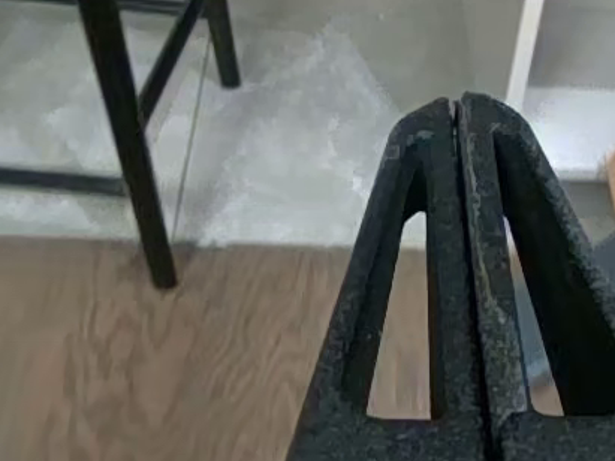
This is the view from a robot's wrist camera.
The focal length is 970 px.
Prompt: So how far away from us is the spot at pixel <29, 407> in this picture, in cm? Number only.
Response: 95.2

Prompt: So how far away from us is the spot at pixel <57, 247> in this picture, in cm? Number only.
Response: 109.9

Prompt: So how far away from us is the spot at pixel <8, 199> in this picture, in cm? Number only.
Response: 114.8

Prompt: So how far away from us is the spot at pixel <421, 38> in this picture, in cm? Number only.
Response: 139.7

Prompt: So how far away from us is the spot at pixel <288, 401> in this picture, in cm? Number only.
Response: 95.2

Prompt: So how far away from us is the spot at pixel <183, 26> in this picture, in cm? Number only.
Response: 108.4

